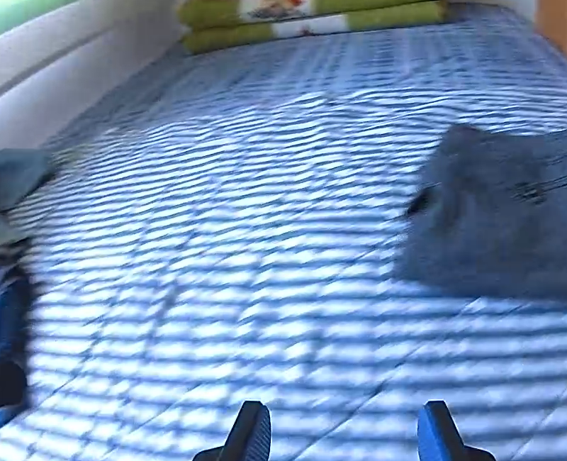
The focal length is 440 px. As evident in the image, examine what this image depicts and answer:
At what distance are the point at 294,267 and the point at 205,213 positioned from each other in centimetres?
16.7

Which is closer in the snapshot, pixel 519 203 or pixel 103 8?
pixel 519 203

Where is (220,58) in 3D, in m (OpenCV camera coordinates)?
(-0.210, -0.553, 1.322)

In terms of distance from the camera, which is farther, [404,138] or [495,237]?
[404,138]

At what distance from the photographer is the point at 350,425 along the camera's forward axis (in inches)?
10.64

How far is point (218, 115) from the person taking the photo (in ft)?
2.67

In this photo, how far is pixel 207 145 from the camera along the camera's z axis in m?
0.69

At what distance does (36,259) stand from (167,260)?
25.4 centimetres

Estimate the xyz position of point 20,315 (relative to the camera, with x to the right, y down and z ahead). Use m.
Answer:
(-0.323, 0.089, 0.457)

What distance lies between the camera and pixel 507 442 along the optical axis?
0.749ft

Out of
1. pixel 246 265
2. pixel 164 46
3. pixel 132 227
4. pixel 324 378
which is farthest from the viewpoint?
pixel 164 46

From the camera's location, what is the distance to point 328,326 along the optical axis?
13.52 inches

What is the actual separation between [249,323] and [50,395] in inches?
8.30

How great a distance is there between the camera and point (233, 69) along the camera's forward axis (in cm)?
115.0

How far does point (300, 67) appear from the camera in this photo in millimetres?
1020

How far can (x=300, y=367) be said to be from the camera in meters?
0.32

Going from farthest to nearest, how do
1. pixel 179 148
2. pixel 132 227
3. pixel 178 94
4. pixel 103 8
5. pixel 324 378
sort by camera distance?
pixel 103 8 > pixel 178 94 > pixel 179 148 > pixel 132 227 > pixel 324 378

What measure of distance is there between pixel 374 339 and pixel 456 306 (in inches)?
2.88

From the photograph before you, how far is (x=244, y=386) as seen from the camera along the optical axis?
31.6 centimetres

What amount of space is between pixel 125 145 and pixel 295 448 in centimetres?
71.3

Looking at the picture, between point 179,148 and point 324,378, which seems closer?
point 324,378

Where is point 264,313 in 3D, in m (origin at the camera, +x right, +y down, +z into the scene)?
(-0.017, 0.071, 0.372)

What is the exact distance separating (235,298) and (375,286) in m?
0.13
